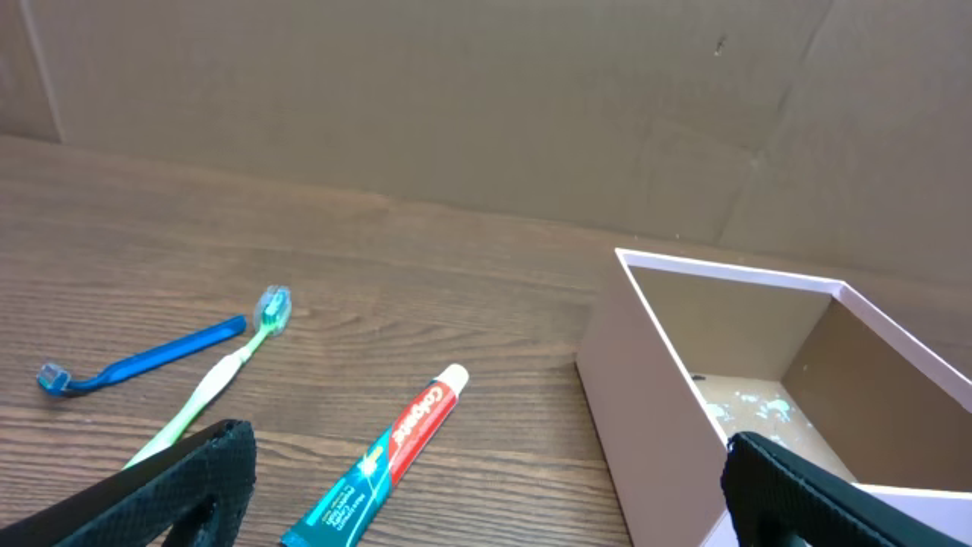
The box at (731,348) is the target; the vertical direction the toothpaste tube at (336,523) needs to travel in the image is up.
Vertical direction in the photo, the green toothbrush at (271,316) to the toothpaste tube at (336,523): down.
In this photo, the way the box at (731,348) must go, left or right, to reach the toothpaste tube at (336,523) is left.
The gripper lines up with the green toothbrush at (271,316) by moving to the left.
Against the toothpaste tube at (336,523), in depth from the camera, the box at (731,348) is farther.
